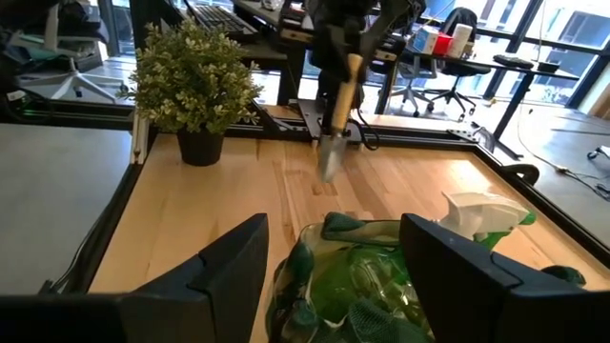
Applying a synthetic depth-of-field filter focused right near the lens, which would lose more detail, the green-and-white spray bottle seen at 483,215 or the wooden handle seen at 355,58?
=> the wooden handle
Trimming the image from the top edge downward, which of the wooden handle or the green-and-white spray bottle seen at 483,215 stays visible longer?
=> the green-and-white spray bottle
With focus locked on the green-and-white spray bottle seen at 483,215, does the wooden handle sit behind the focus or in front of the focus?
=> behind the focus
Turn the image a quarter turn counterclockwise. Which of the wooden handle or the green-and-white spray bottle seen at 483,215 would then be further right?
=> the green-and-white spray bottle
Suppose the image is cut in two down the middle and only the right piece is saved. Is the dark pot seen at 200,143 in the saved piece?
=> no
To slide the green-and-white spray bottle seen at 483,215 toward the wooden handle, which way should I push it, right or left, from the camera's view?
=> left
